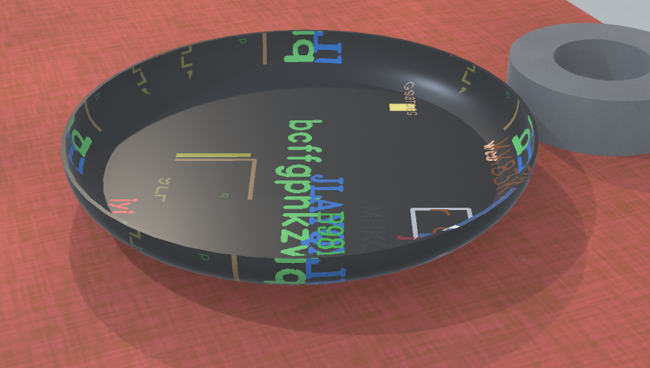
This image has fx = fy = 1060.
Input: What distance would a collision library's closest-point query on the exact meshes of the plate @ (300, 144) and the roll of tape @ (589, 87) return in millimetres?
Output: 8 mm.
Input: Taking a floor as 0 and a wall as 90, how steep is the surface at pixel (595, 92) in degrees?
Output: 0°.
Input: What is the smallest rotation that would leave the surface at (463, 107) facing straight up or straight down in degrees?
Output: 37°.
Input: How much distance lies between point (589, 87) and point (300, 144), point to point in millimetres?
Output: 91 mm.
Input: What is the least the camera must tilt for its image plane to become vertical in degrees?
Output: 31°.
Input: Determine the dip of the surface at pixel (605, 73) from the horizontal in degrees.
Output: 90°.
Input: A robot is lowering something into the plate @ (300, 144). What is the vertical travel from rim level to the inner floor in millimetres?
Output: 14 mm.
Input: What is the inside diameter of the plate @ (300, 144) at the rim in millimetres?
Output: 134 mm.
